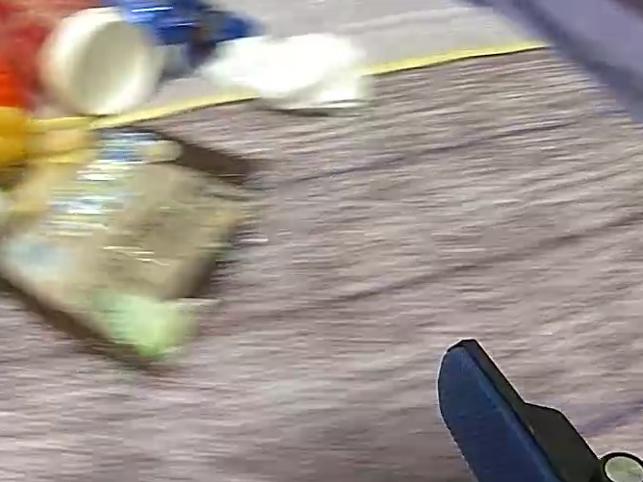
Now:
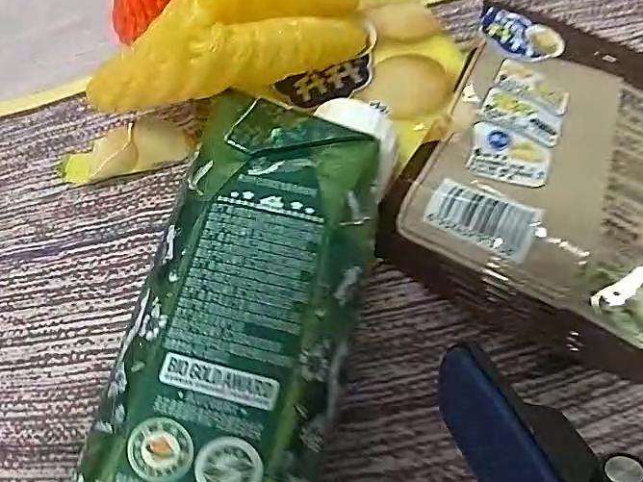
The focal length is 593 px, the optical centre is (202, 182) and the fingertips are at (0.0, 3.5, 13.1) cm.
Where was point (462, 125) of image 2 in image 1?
[51, 201]
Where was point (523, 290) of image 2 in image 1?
[53, 303]
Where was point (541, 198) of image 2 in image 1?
[82, 247]
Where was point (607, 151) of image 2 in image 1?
[146, 220]
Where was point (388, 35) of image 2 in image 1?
[51, 148]
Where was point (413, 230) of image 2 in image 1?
[0, 264]
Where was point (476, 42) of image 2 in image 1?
[97, 152]
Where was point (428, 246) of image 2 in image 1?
[10, 275]
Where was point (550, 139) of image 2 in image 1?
[113, 210]
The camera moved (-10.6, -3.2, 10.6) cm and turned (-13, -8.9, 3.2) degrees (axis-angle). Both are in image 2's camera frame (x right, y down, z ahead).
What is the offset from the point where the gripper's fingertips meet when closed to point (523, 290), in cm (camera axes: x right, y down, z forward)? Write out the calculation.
Match in image 1: (53, 303)
Lens distortion: too large to triangulate
Depth by eye ≈ 13.6 cm
Right of the camera ≈ 8.3 cm
Down from the camera ≈ 2.8 cm
Offset = (right, down, depth) − fingertips = (8.3, 2.8, 13.6) − (0.0, 3.5, 13.1) = (8.3, -0.7, 0.5) cm
Between the fingers? no
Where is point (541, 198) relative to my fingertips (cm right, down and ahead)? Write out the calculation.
Match in image 1: (82, 247)
Lens distortion: too large to triangulate
Depth by eye ≈ 14.1 cm
Right of the camera ≈ 9.1 cm
Down from the camera ≈ 0.4 cm
Offset = (right, down, depth) − fingertips = (9.1, 0.4, 14.1) − (0.0, 3.5, 13.1) = (9.1, -3.1, 1.0) cm
Between the fingers? no
